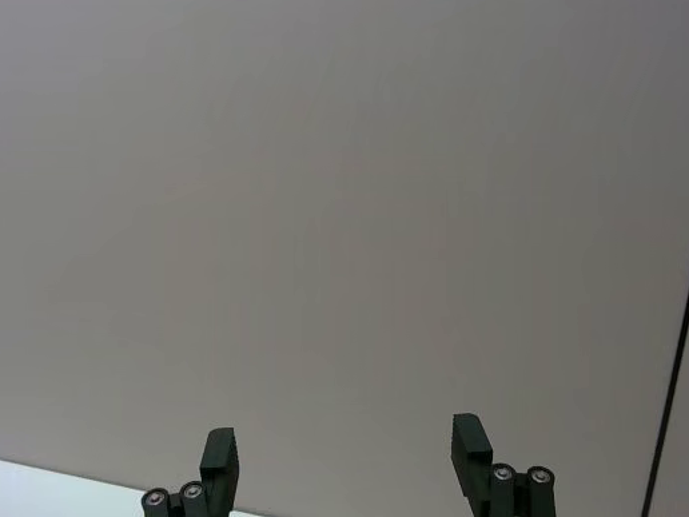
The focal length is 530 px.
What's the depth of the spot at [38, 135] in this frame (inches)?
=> 16.2 inches.
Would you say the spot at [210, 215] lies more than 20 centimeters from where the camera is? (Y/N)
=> Y.
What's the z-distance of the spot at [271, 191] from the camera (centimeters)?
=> 37.7 centimeters.
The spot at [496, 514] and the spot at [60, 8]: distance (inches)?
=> 16.7 inches.
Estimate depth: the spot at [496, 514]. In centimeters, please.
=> 13.0 centimeters.
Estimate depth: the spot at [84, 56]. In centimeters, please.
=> 38.3 centimeters.
